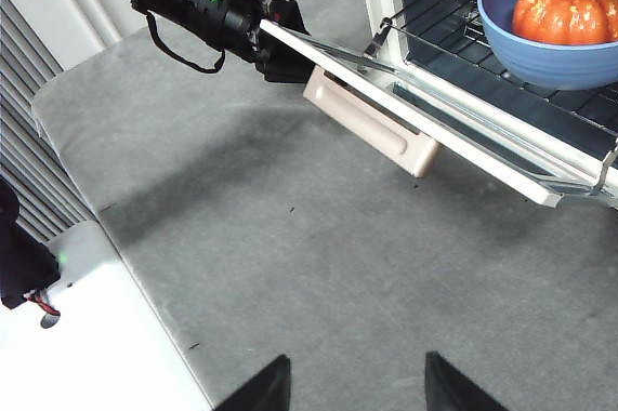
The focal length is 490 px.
<question>Suppose the blue bowl at 564,62 gets bumped rightward in the photo. Does that move it toward the centre?</question>
<answer>no</answer>
<question>From the camera's view, if the gripper moved a little rightward, would the space between it and the pumpkin at 575,17 get larger or smaller?</question>
<answer>smaller</answer>
<question>Which image half, right or left, should the arm drop a lid in so it shares a side with the pumpkin at 575,17?</question>
<answer>right</answer>
